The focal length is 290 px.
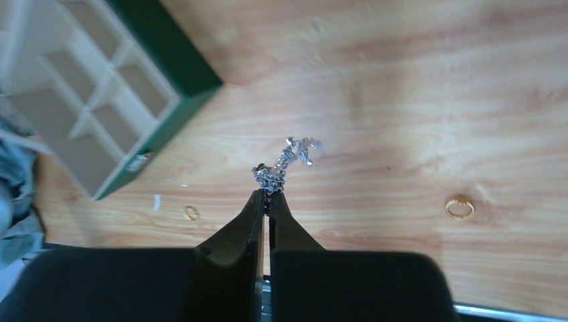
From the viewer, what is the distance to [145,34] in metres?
0.244

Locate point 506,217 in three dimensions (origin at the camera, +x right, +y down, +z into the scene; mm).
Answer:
(188, 49, 238)

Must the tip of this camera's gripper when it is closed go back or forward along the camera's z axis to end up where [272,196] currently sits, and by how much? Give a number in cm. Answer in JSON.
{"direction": "back", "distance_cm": 1.9}

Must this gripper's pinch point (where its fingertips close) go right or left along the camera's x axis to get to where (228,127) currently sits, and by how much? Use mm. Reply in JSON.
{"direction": "left", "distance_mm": 51}

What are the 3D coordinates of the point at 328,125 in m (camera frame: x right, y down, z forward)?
(0.044, -0.031, 0.267)

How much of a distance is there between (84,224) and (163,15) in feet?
1.465

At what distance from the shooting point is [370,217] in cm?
28.8

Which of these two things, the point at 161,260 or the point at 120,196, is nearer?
the point at 161,260

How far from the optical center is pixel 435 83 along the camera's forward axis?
0.219 m

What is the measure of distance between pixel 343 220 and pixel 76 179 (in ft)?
1.082

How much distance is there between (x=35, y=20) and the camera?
0.938 ft

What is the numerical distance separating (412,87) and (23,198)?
65.6 centimetres

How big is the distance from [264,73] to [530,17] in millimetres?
196

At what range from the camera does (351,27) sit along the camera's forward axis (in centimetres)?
22.6

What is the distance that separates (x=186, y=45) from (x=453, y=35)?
0.227 meters

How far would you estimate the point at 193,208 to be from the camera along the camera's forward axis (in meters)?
0.391

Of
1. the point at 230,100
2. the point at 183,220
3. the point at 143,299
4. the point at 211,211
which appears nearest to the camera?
the point at 143,299

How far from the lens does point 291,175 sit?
12.00 inches

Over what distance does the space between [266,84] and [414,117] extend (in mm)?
134

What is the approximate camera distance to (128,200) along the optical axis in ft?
1.456

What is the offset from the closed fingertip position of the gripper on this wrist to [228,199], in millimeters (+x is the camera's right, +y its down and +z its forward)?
(-59, 30, 207)

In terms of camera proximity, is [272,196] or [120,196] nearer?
[272,196]

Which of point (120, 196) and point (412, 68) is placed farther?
point (120, 196)

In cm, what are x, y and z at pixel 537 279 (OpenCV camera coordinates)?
(22.2, 10.4, 24.8)

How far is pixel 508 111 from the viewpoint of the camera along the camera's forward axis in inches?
8.18

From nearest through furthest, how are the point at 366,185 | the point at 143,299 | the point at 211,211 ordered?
the point at 143,299, the point at 366,185, the point at 211,211

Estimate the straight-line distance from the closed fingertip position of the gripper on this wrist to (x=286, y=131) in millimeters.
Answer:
145
